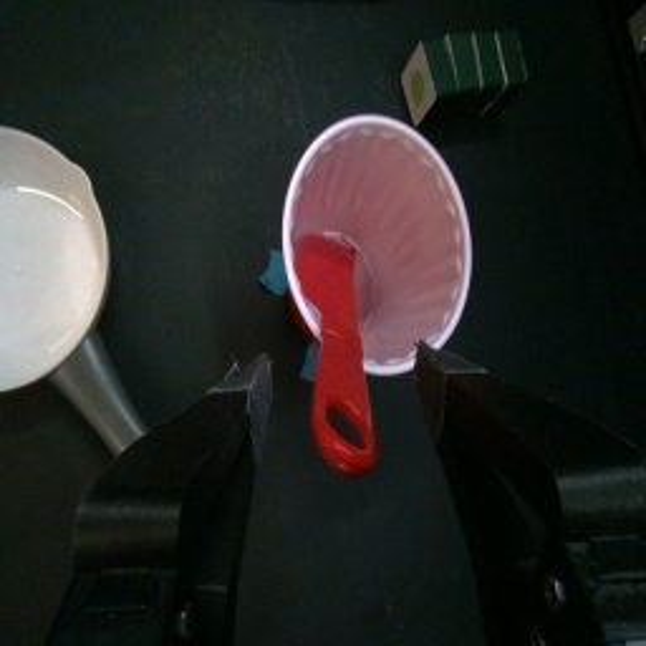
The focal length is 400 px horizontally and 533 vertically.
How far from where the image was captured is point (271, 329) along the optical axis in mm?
301

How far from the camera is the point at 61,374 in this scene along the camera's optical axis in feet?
0.817

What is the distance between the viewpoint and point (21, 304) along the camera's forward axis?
0.257 metres

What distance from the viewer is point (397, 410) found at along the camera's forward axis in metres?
0.310

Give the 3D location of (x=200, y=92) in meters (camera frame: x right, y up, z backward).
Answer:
(-0.100, 0.143, -0.323)

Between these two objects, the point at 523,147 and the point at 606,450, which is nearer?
the point at 606,450

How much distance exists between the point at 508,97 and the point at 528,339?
165 mm

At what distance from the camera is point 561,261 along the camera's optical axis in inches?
14.36

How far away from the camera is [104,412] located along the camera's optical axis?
0.818ft

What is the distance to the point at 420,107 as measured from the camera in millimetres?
344

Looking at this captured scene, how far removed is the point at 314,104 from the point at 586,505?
322mm

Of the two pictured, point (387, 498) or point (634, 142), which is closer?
point (387, 498)

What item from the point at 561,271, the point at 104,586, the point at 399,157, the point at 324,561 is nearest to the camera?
the point at 104,586

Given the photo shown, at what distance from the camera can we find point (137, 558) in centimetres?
7.0

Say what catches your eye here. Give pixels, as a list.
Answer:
- cup (384, 248)
- red utensil (329, 354)

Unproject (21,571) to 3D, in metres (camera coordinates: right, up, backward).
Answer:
(-0.188, -0.116, -0.245)

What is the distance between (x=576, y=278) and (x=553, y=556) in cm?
35.6

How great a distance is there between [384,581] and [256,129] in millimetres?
282
